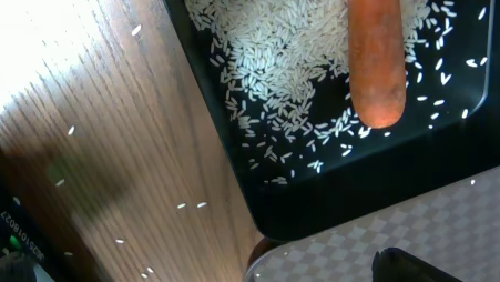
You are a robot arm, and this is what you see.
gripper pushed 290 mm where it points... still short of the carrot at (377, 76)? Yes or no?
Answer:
no
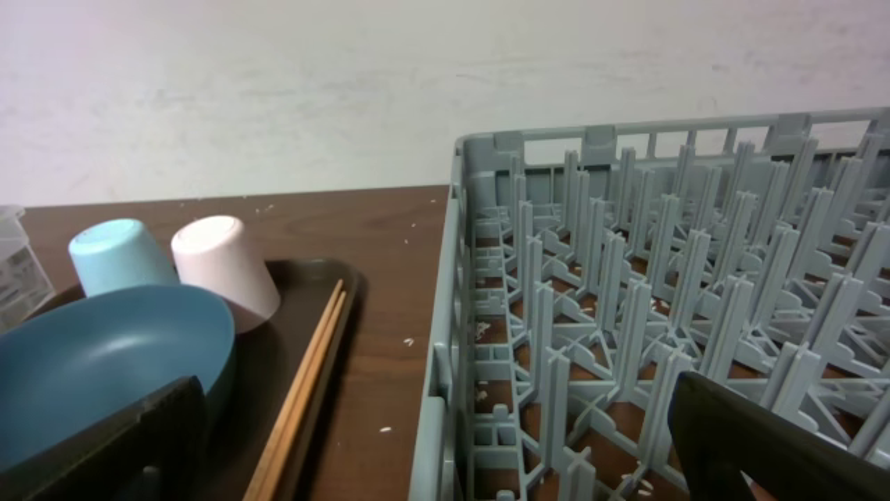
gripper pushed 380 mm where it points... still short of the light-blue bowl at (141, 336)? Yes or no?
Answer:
no
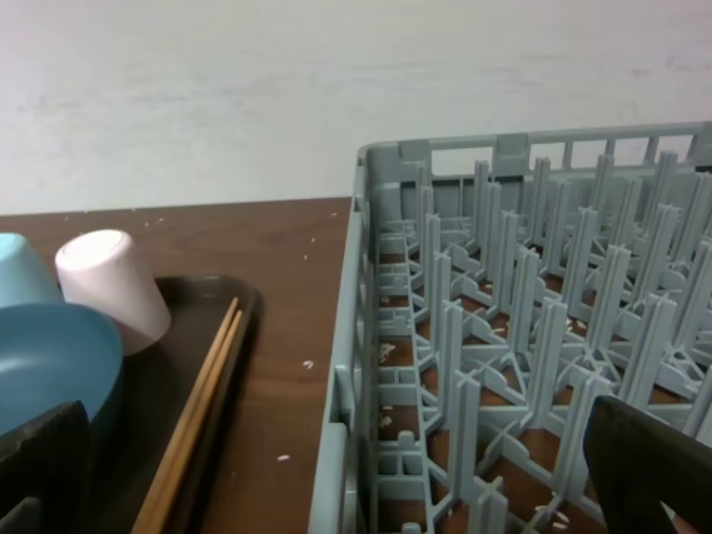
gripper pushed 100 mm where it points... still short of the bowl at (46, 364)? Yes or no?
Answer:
yes
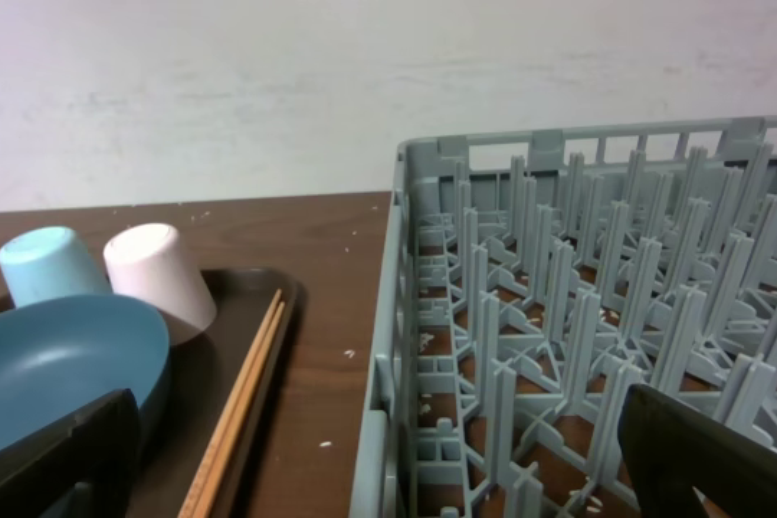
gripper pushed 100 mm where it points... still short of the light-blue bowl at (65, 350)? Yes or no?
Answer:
yes
